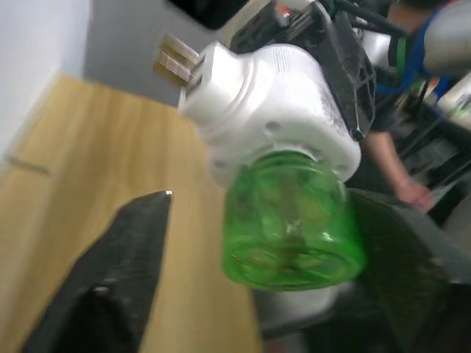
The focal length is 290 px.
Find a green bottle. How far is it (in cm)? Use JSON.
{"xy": [293, 224], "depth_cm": 8.1}
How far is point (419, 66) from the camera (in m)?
0.283
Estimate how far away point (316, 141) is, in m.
0.099
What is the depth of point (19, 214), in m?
0.295
